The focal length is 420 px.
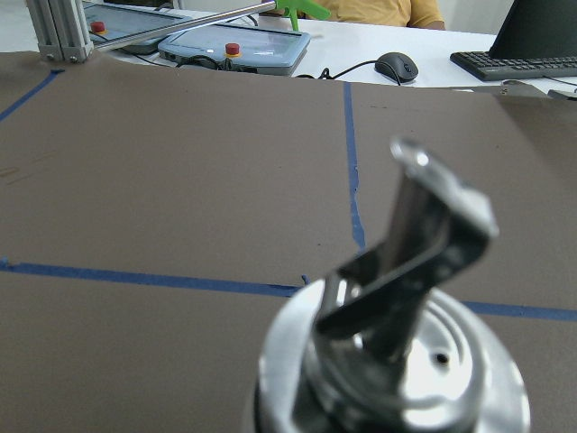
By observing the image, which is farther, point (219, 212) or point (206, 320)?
point (219, 212)

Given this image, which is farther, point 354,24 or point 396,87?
point 354,24

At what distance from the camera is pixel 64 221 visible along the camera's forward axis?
0.346 m

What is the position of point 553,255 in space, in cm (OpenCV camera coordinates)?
(22.4, 3.4, 35.3)

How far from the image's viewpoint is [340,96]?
0.573 meters

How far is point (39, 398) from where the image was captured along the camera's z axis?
0.234 meters

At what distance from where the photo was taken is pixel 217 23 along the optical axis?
1.007 metres

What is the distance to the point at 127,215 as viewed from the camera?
35.8 centimetres

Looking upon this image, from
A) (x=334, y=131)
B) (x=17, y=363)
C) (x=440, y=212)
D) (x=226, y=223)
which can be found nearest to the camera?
(x=440, y=212)

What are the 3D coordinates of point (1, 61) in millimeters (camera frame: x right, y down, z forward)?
(-407, -216, 585)

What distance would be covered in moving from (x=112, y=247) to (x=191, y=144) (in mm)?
164

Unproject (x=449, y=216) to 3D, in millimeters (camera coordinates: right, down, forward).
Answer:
(47, 1, 123)

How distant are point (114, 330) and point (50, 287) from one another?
64 millimetres

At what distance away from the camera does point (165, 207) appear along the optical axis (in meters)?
0.368

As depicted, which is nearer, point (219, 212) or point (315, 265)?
point (315, 265)

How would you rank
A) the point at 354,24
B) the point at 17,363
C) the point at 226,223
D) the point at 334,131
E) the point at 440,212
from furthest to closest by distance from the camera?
1. the point at 354,24
2. the point at 334,131
3. the point at 226,223
4. the point at 17,363
5. the point at 440,212

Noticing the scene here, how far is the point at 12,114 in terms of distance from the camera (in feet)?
1.565

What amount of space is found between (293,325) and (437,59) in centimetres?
99.1

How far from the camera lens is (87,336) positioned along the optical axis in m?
0.266

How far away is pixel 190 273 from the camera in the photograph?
312mm

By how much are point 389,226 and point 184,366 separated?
17.6 cm

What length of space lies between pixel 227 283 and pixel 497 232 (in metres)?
0.243

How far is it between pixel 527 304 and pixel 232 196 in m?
0.258
